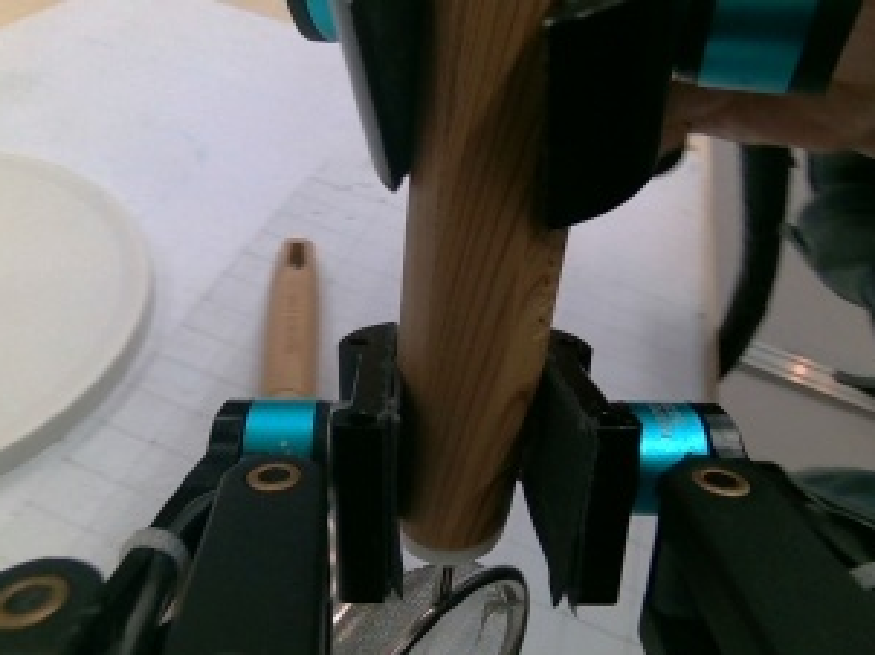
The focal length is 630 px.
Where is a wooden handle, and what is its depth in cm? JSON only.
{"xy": [485, 256], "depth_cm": 8.0}
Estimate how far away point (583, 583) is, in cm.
7.9
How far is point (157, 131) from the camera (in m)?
0.38
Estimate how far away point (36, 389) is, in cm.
23.8
